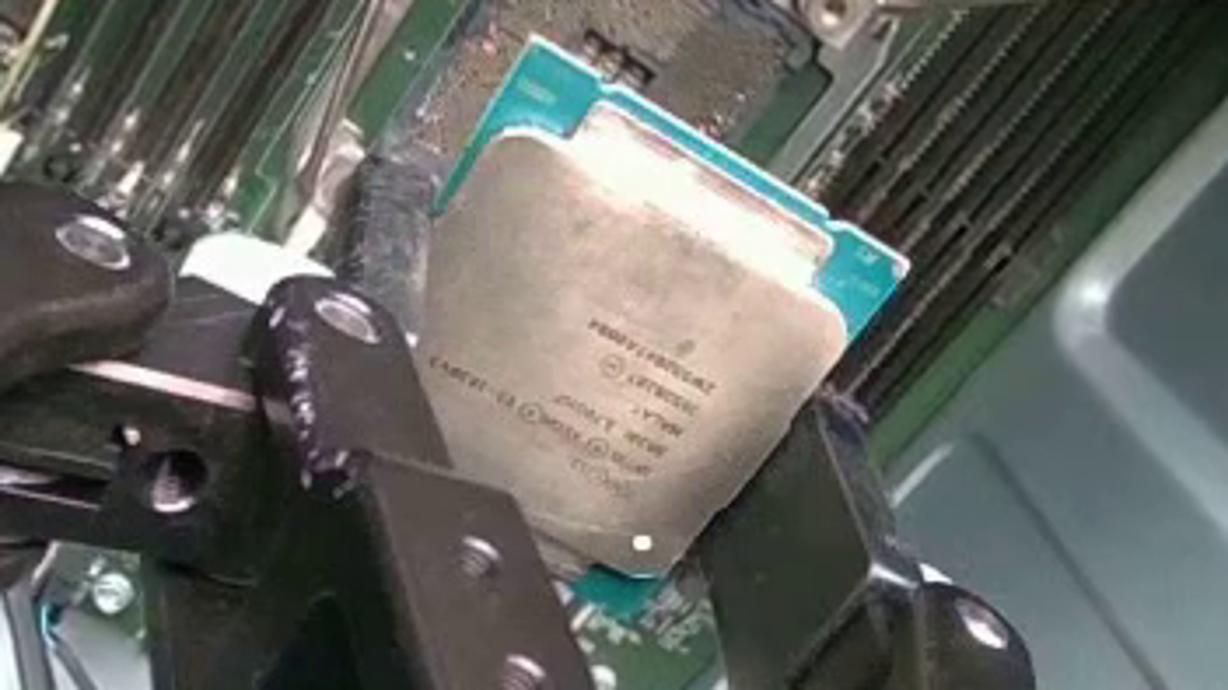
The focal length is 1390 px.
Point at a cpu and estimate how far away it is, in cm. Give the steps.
Position in the image: (627, 320)
Opposite edges: (433, 216), (774, 443)
Size in the image = sqrt((774 - 433)^2 + (443 - 216)^2) = 410 px
Actual size ≈ 4.3 cm
Depth = focal length * actual size / size in the image = 1390 * 4.3 / 410 = 14.6 cm
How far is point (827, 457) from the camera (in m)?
0.137
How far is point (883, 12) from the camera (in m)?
0.227
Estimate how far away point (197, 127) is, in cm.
23.4
